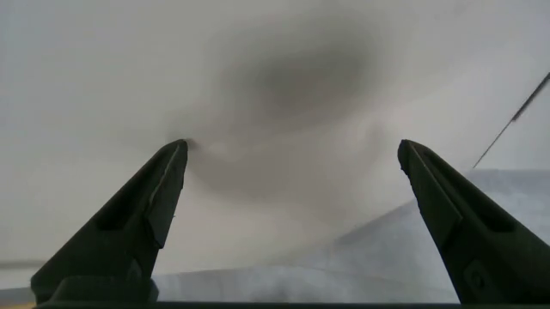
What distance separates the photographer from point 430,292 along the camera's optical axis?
0.543m

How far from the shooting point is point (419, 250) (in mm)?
576

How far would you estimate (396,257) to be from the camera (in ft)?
1.931

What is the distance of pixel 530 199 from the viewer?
536mm

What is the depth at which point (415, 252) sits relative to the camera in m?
0.577

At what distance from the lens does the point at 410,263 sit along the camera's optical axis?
0.574 m

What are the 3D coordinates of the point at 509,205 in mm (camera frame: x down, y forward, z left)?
(105, 547, -461)

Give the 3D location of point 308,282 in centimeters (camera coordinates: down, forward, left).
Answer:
(30.4, 65.1, -7.9)

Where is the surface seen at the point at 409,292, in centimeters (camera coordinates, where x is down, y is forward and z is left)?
(28.1, 55.8, -27.1)

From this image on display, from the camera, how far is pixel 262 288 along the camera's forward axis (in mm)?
692

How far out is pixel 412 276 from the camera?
0.564 m

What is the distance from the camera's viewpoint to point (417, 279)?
1.835ft
